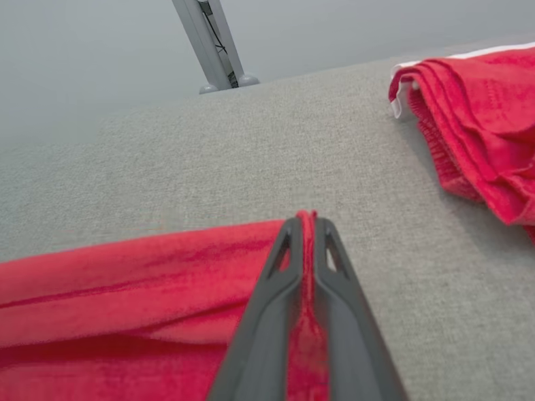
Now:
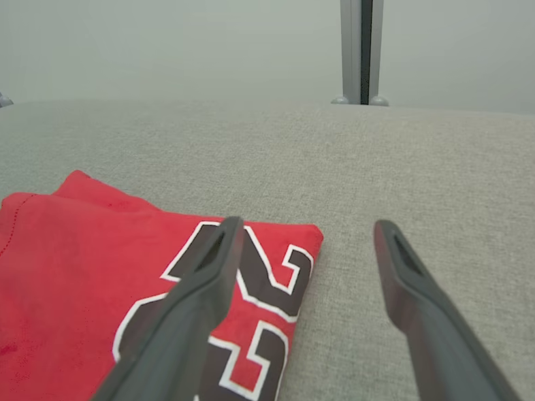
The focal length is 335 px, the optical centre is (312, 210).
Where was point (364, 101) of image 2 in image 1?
[234, 83]
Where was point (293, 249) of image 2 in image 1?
moved
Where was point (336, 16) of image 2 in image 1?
[166, 1]
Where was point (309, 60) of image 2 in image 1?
[157, 55]
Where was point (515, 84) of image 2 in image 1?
[372, 29]
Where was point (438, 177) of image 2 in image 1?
[246, 166]
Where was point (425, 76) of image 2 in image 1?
[282, 43]
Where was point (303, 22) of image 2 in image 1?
[133, 16]
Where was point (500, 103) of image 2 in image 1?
[365, 53]
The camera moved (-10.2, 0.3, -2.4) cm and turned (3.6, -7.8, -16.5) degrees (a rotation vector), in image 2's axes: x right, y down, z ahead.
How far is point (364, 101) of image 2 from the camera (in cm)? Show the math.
In image 1: (234, 83)
Lens distortion: small
Without the rotation = (234, 83) rotated by (-3.6, 7.8, 16.5) degrees = (316, 98)
Shift in x = 316 - 364 = -48 px
Pixels from centre = 316 - 312 = 4 px
Depth = (focal length * move right - pixels from centre * move ahead) / shift = (335 * (-10.2) - 4 * (-2.4)) / (-48) = (-3417 - (-9.6)) / (-48) = -3407.4 / (-48) = 71.0 cm
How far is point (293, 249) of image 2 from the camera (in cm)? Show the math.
In image 1: it moved, so can't triangulate
Estimated depth ≈ 18.0 cm
